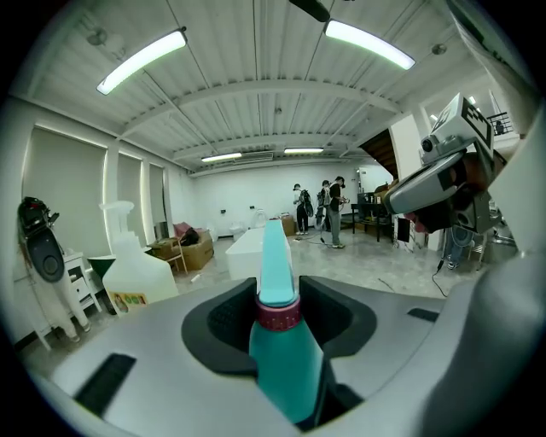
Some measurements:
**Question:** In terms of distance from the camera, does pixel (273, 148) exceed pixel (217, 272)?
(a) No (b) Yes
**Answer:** (b)

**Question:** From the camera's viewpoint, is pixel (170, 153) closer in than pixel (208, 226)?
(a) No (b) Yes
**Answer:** (b)

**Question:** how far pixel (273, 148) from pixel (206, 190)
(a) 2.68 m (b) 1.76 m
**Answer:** (a)

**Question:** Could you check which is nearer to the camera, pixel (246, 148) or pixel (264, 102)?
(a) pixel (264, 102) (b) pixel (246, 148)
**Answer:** (a)

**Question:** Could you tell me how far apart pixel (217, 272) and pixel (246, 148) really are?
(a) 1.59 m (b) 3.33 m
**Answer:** (b)

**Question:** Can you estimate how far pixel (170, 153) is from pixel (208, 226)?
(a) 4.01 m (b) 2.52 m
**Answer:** (b)

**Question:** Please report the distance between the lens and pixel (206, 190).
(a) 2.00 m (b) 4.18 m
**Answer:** (b)

